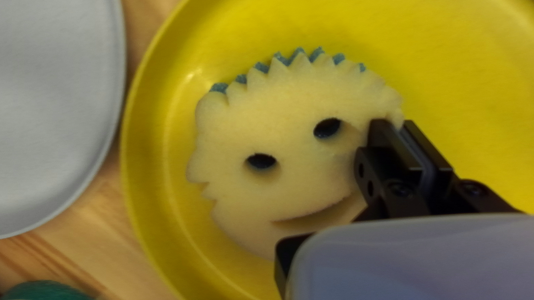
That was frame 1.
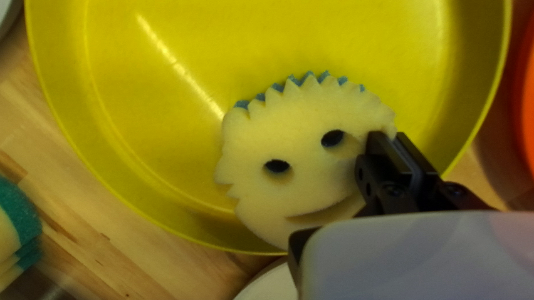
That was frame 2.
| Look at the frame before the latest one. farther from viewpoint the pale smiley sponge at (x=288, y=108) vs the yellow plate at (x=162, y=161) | The yellow plate. |
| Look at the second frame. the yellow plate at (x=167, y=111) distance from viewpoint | 8 inches. |
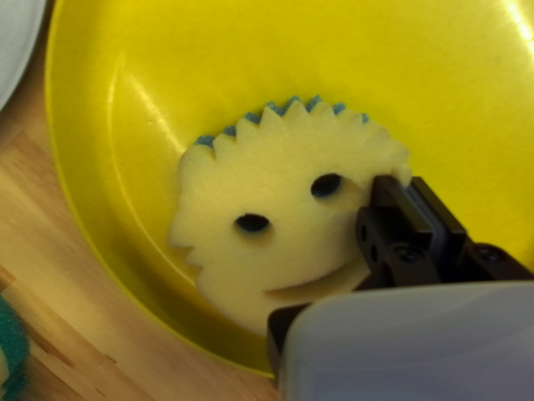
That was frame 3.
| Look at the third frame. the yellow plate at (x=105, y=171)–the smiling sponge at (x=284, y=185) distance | 4 inches. |
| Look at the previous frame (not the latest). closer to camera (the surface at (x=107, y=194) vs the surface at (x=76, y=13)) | The surface at (x=76, y=13). |
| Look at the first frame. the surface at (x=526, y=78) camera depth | 7 inches. |
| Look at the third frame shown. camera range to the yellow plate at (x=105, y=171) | 7 inches. |
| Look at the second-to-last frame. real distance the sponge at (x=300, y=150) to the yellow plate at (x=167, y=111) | 4 inches. |
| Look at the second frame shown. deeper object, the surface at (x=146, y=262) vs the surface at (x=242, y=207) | The surface at (x=146, y=262). |
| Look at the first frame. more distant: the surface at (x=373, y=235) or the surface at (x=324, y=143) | The surface at (x=324, y=143). |
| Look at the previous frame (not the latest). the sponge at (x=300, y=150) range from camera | 6 inches. |
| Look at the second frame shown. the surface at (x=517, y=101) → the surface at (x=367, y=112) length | 4 inches. |
